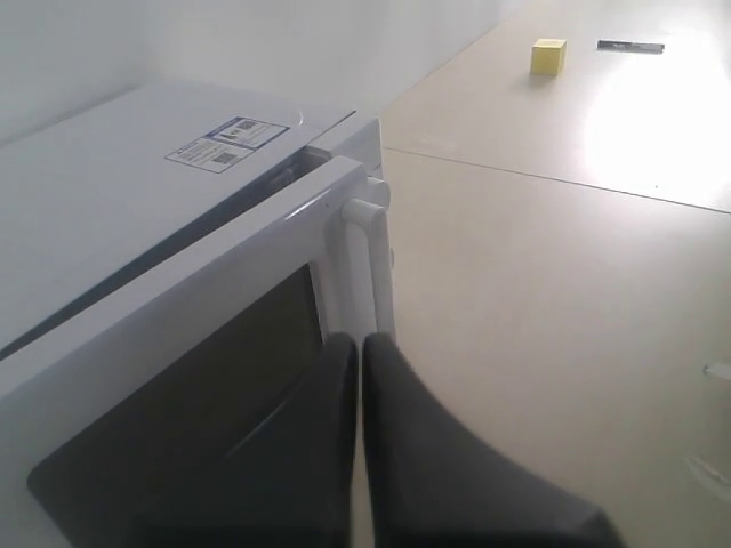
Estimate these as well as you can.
Q: The spot at 91,38 further away than the spot at 676,29?
A: No.
Q: ok so the spot at 346,47 and the spot at 384,320, which one is further away from the camera in this shot
A: It would be the spot at 346,47.
Q: Answer this for the image: the spot at 406,31 closer to the camera than the spot at 701,399?
A: No.
Q: How far does the camera sit from the spot at 435,120? Round it.
A: 119 cm or so.
Q: Using depth, how far is the spot at 701,399 from the spot at 406,31? Round it.
A: Close to 94 cm.
Q: What's the spatial distance between the spot at 435,120 and the spot at 676,29? Round it.
A: Approximately 77 cm.
Q: I'd like to know the distance between the spot at 346,47 and the spot at 384,320. Round it.
A: approx 69 cm
